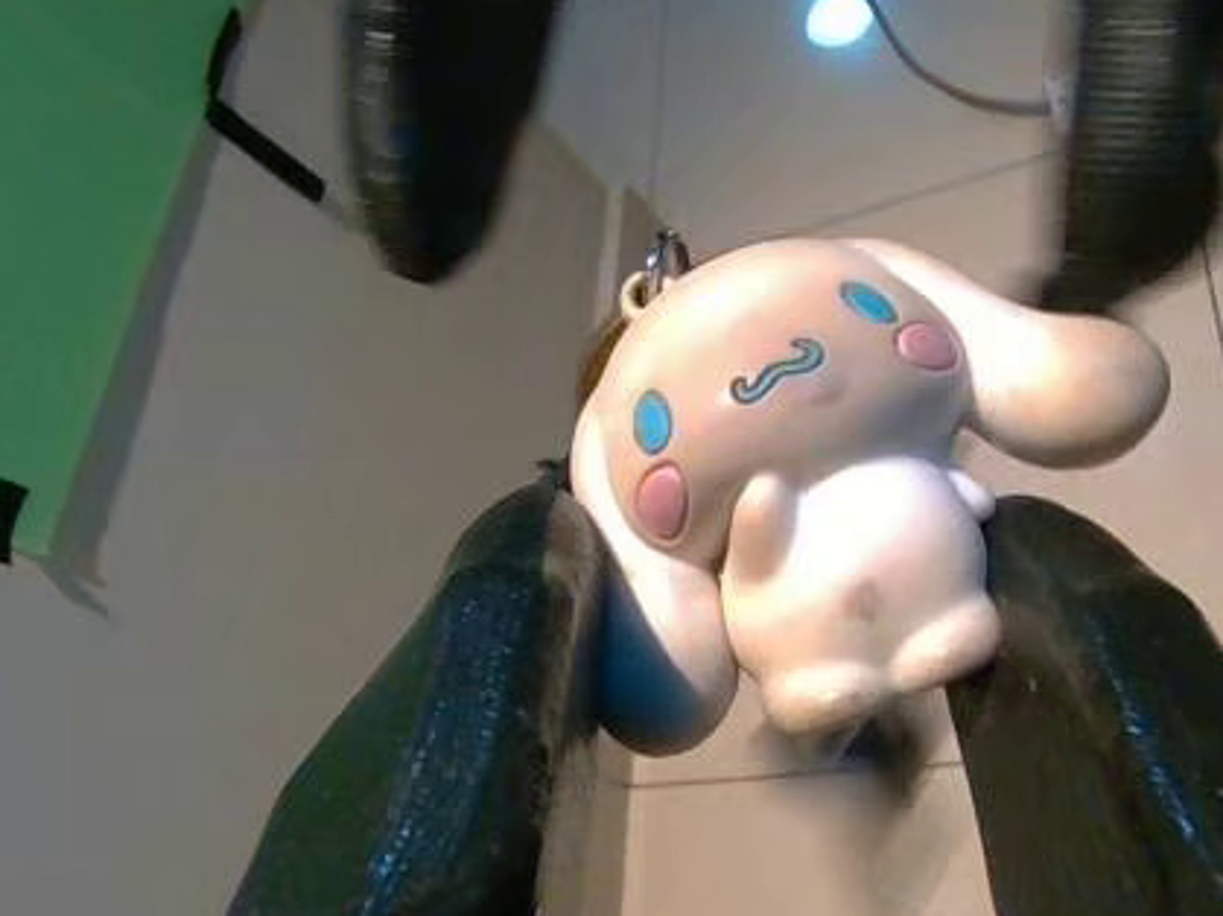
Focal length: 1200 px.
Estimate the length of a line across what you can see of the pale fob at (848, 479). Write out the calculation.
Physical size ≈ 4.6 cm
Opposite edges: (592, 517), (1141, 436)
Apparent size = √((1141 − 592)² + (517 − 436)²) = 555 px
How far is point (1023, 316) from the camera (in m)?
0.10
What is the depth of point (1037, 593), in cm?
8.3
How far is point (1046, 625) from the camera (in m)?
0.08
